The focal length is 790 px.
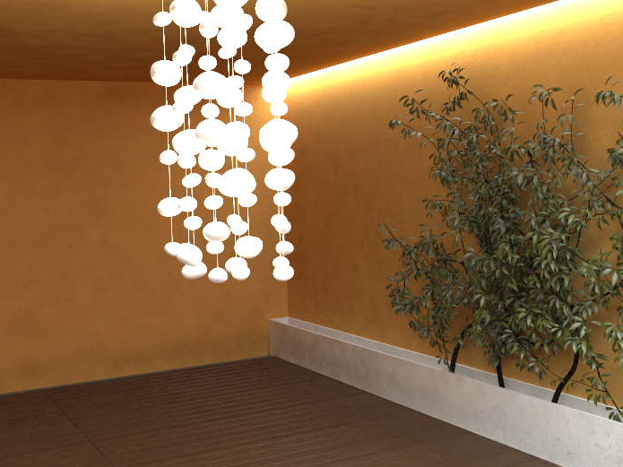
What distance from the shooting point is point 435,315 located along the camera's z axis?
593cm

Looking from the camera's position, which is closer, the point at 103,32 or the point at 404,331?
the point at 103,32

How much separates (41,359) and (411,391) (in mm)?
3580

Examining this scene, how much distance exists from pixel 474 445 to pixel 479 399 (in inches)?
13.9

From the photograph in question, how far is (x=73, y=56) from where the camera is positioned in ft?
20.6

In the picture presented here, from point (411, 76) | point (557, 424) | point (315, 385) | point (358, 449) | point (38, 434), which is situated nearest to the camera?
point (557, 424)

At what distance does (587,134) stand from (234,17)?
9.20 ft

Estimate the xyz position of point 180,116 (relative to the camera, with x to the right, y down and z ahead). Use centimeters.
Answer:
(-56, -50, 333)

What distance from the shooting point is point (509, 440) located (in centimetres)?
570

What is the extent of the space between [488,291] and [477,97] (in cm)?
151

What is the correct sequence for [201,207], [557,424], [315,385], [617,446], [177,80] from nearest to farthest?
1. [177,80]
2. [617,446]
3. [557,424]
4. [315,385]
5. [201,207]

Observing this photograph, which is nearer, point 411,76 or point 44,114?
point 411,76

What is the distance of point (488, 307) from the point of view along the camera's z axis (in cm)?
615

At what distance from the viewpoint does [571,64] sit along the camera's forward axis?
5.30 m

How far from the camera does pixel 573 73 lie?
17.4 feet

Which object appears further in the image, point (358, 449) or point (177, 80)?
point (358, 449)

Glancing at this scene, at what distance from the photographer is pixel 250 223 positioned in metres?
8.71

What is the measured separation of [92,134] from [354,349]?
3312mm

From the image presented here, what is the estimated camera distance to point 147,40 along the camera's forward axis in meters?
5.81

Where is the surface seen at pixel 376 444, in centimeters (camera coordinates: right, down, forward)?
(46, 150, 579)

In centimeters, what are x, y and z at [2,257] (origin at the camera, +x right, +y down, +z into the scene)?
(-295, 23, 741)

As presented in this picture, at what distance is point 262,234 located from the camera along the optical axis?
28.8 feet

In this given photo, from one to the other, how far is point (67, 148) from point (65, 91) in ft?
1.83
